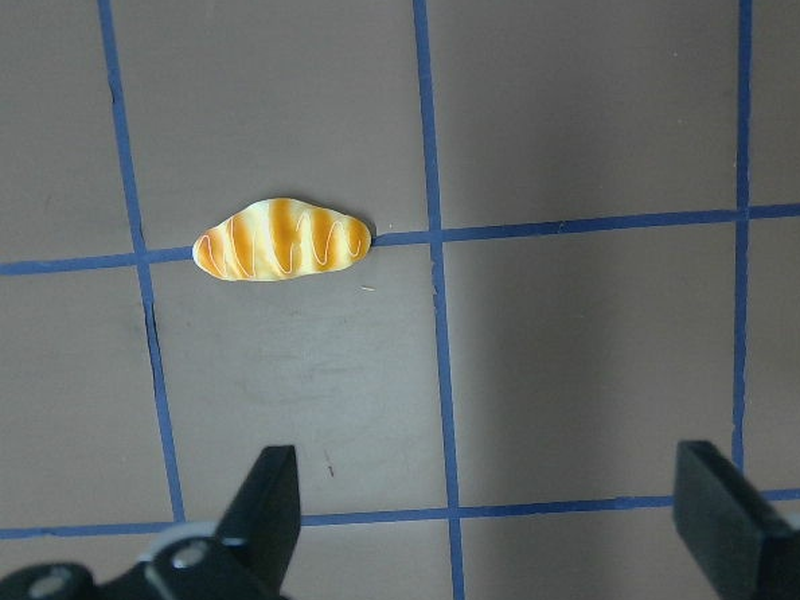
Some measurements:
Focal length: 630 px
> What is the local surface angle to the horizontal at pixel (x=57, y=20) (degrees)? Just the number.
0
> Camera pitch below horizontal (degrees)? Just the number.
79
